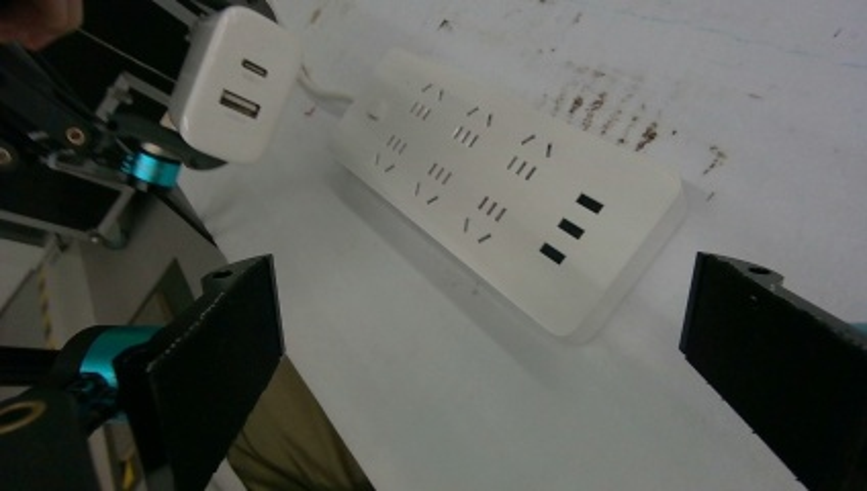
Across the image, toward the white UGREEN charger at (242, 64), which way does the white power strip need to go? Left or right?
left
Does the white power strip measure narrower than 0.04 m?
no
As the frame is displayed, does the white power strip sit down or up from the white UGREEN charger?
down
